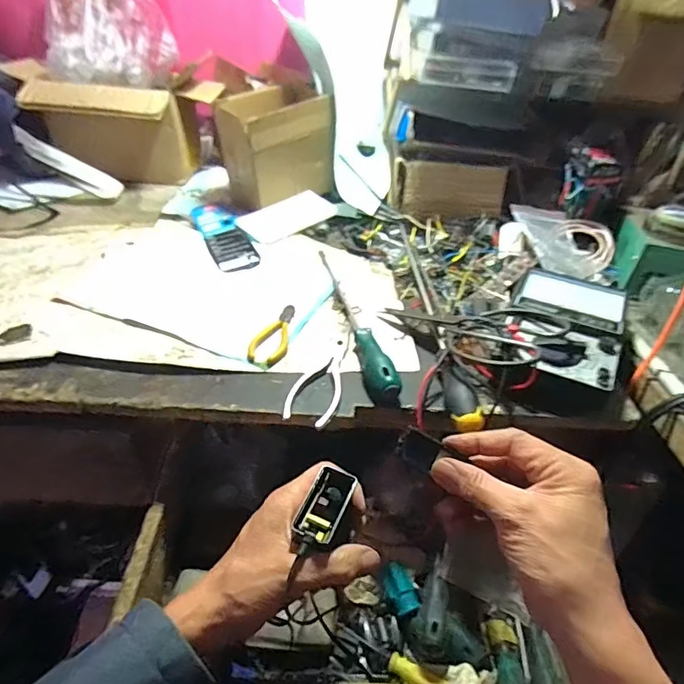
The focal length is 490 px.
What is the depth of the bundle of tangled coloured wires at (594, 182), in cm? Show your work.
Opposite edges: (598, 147), (581, 219)
Real span parallel to the image plane ≈ 9.8 cm
Apparent span = √((598 − 581)² + (219 − 147)²) = 74 px
Depth = focal length × real span ÷ apparent span = 490 × 9.8 ÷ 74 = 64.9 cm
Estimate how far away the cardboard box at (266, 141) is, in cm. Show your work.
Opposite edges: (272, 85), (272, 204)
Real span parallel to the image plane ≈ 18.2 cm
Apparent span = 204 − 85 = 119 px
Depth = focal length × real span ÷ apparent span = 490 × 18.2 ÷ 119 = 74.9 cm
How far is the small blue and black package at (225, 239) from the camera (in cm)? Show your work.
Opposite edges: (206, 205), (243, 270)
Real span parallel to the image plane ≈ 10.6 cm
Apparent span = √((243 − 206)² + (270 − 205)²) = 75 px
Depth = focal length × real span ÷ apparent span = 490 × 10.6 ÷ 75 = 69.3 cm
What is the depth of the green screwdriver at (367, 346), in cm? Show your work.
Opposite edges: (324, 253), (376, 406)
Real span parallel to the image plane ≈ 18.1 cm
Apparent span = √((376 − 324)² + (406 − 253)²) = 162 px
Depth = focal length × real span ÷ apparent span = 490 × 18.1 ÷ 162 = 54.7 cm
